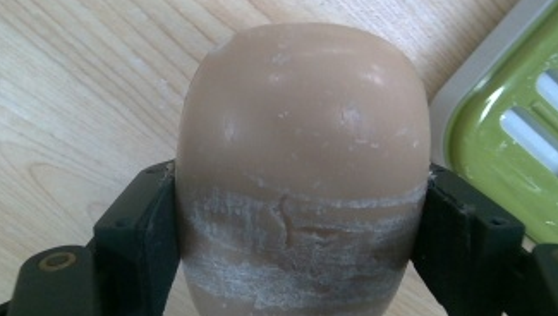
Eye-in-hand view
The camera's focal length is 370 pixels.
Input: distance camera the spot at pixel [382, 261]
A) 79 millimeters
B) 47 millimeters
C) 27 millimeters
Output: A
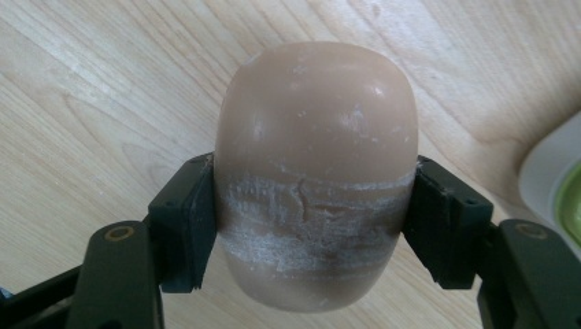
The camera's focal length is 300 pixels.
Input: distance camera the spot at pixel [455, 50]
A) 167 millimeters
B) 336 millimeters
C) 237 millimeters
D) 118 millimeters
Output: D
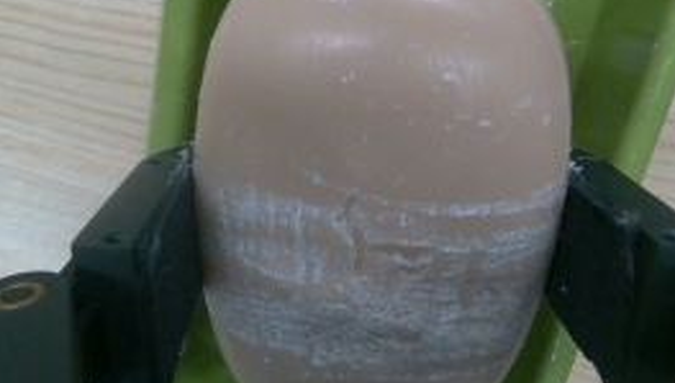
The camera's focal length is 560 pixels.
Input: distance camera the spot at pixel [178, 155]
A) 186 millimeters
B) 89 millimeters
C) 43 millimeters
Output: B
